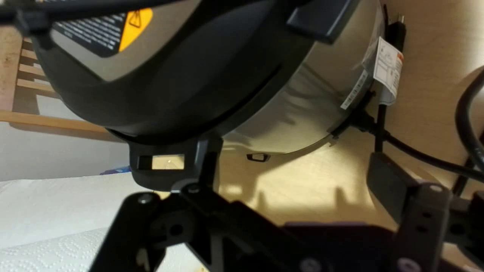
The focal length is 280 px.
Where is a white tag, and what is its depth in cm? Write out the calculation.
Position in the image: (388, 62)
Opposite edges: (382, 103), (391, 45)
Size in pixels = √((391 - 382)² + (103 - 45)²) = 59 px
Physical size ≈ 5.8 cm
Depth = focal length · physical size / size in pixels = 280 · 5.8 / 59 = 27.5 cm
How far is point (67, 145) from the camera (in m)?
1.027
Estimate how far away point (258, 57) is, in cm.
13.7
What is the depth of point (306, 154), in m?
0.371
